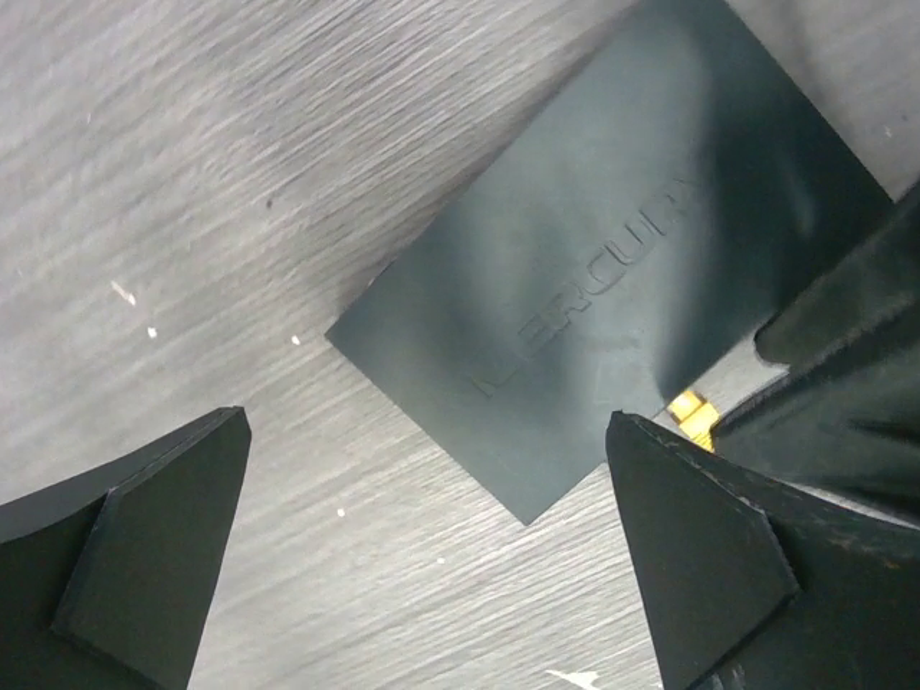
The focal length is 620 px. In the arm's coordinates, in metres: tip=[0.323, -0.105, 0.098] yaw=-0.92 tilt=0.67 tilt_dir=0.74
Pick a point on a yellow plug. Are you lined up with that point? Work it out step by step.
Yellow plug: pixel (693, 410)
Where the gripper would land, going straight down: (438, 363)
Gap right in the image ≈ 0.091 m
Gap up in the image ≈ -0.020 m
Image right, in the arm's axes = (cos(yaw), sin(yaw)) = (cos(-0.92), sin(-0.92)) = (0.606, -0.796)
Image up, in the arm's axes = (-sin(yaw), cos(yaw)) = (0.796, 0.606)
Move = gap right * image right + gap up * image up = 0.091 * (0.606, -0.796) + (-0.020) * (0.796, 0.606) = (0.039, -0.085) m
Goal = tip + move = (0.323, -0.105) + (0.039, -0.085) = (0.362, -0.190) m
Distance to move = sqrt(0.039^2 + (-0.085)^2) = 0.094 m
Lined up (within 0.02 m)? 0.094 >= 0.02, so no
